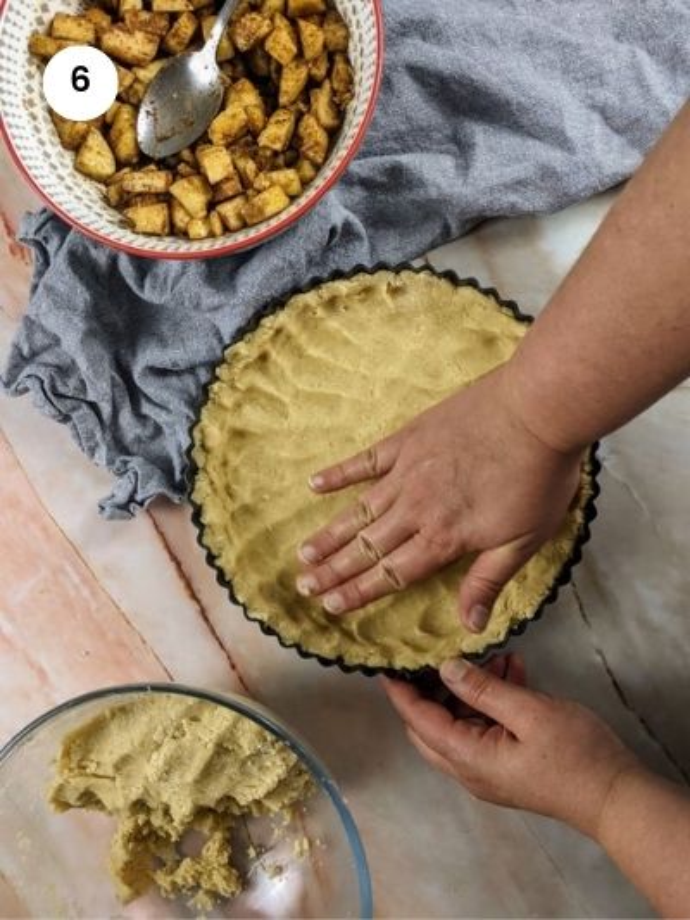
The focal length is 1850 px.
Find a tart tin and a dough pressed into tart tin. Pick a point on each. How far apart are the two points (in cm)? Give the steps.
Tart tin: pixel (342, 663), depth ≈ 108.7 cm
Dough pressed into tart tin: pixel (332, 416), depth ≈ 111.3 cm
Difference across the image ≈ 14.6 cm
Depth difference = 111.3 - 108.7 = 2.6 cm
Distance = sqrt(difference across the image^2 + depth difference^2) = sqrt(14.6^2 + 2.6^2) = 14.8 cm
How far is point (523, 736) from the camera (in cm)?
107.1
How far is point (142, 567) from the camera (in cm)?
119.2
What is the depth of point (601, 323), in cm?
90.4
